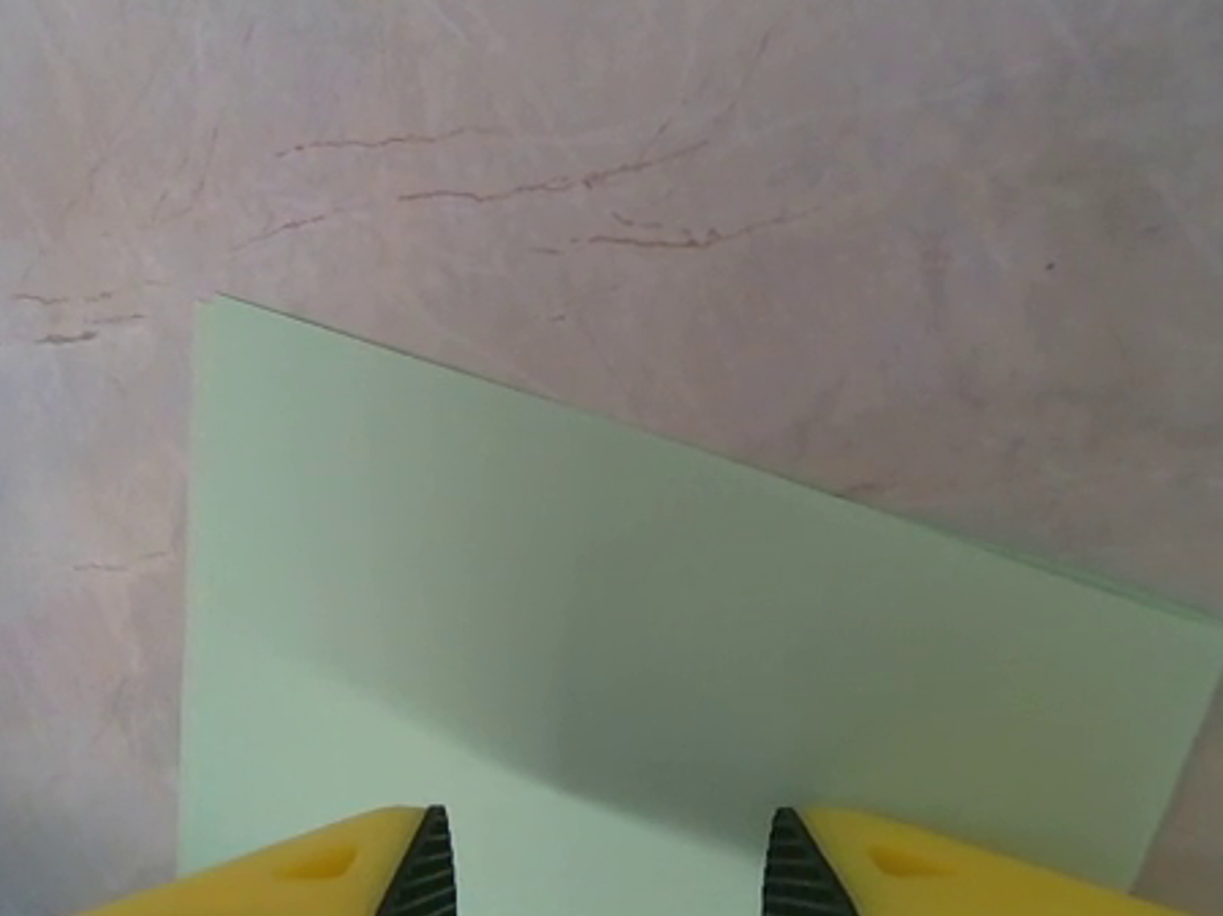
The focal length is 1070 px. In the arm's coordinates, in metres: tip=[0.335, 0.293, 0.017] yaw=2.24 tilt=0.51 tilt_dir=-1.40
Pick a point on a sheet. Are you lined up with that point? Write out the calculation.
Sheet: pixel (640, 621)
Where the gripper would land: (644, 822)
Offset right in the image ≈ 0.000 m
Offset up in the image ≈ 0.019 m
Image right, in the arm's axes = (cos(yaw), sin(yaw)) = (cos(2.24), sin(2.24)) = (-0.620, 0.784)
Image up, in the arm's axes = (-sin(yaw), cos(yaw)) = (-0.784, -0.620)
Move = offset right · image right + offset up · image up = 0.000 · (-0.620, 0.784) + 0.019 · (-0.784, -0.620) = (-0.015, -0.012) m
New position = tip + move = (0.335, 0.293) + (-0.015, -0.012) = (0.320, 0.281) m
Length of the move = √((-0.015)² + (-0.012)²) = 0.019 m
Lined up (within 0.02 m)? 0.019 < 0.02, so yes
